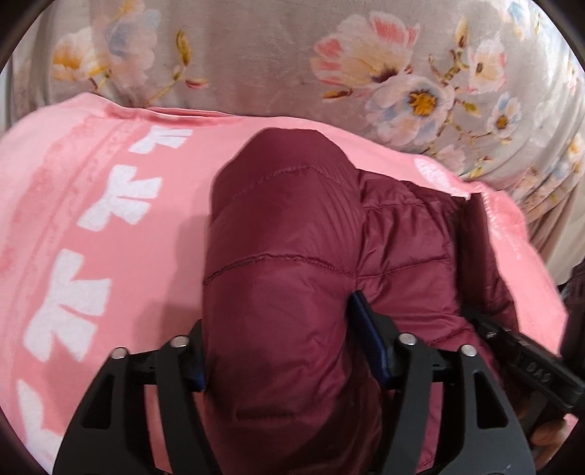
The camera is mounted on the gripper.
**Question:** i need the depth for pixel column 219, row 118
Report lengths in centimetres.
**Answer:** 36.6 centimetres

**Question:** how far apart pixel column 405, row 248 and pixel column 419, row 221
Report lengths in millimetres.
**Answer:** 32 millimetres

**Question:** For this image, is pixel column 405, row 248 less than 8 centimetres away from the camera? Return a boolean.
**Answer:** False

